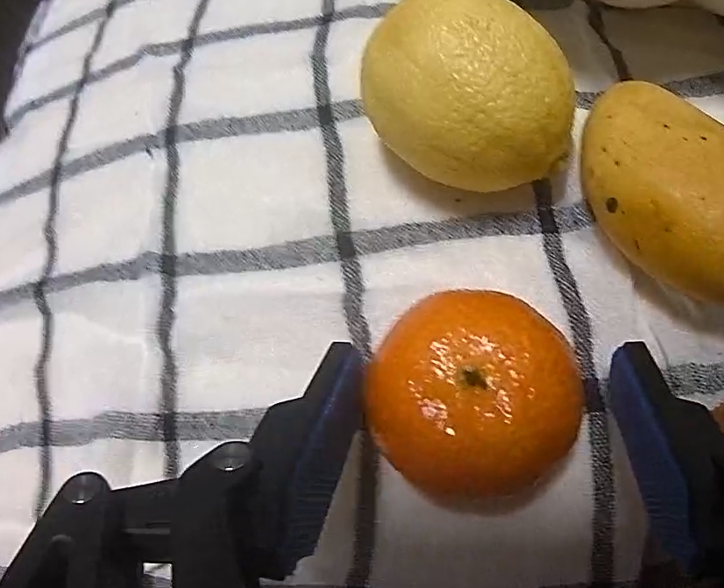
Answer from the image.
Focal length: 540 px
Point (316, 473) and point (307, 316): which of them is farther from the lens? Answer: point (307, 316)
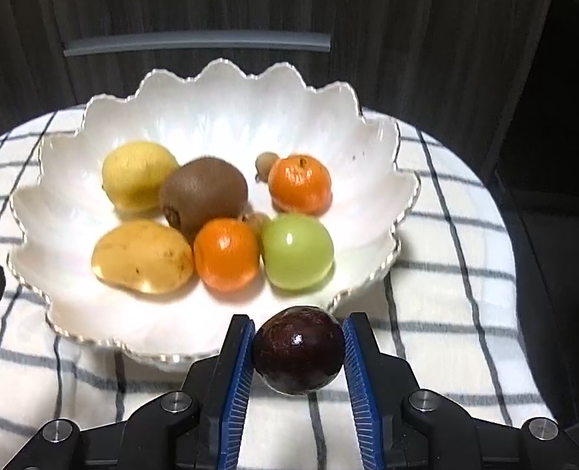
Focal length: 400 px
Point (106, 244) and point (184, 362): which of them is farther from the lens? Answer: point (106, 244)
